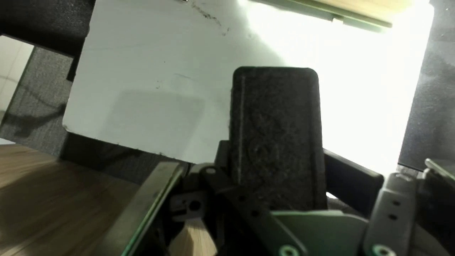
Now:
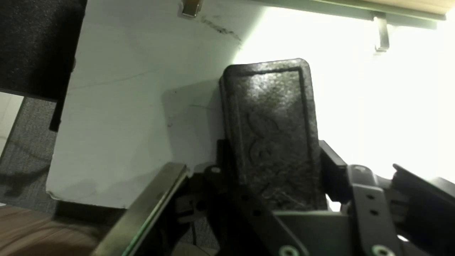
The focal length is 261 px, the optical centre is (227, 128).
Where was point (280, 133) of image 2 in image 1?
moved
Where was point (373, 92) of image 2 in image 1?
[320, 81]
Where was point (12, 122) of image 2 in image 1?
[23, 67]
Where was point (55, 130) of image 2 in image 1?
[71, 80]
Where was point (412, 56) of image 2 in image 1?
[359, 54]
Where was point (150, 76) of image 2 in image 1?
[147, 47]
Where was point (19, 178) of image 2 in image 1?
[27, 121]
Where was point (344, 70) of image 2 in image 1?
[301, 60]
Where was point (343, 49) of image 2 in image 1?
[303, 42]
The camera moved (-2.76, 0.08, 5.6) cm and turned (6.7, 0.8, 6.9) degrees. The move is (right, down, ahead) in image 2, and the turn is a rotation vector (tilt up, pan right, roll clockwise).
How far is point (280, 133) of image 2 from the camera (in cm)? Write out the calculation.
In image 1: it moved, so can't triangulate
Depth by eye ≈ 14.7 cm
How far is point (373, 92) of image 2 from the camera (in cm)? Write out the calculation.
In image 1: (320, 81)
Lens distortion: small
Without the rotation = (320, 81) rotated by (-6.7, -0.8, -6.9) degrees = (310, 102)
Shift in x = 310 - 373 = -63 px
Pixels from centre = 310 - 227 = 83 px
Depth = (focal length · move right - pixels from centre · move ahead) / shift = (261 · (-2.76) - 83 · 5.6) / (-63) = (-720.36 - 464.8) / (-63) = -1185.16 / (-63) = 18.8 cm
